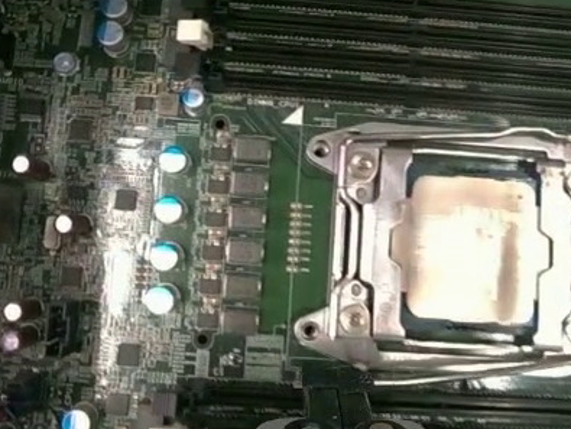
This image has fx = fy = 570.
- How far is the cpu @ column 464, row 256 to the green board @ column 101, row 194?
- About 114 millimeters.
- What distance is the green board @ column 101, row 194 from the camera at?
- About 180 millimeters.
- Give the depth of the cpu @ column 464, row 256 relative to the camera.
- About 174 millimeters.
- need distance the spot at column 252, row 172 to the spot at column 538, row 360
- About 106 millimeters.
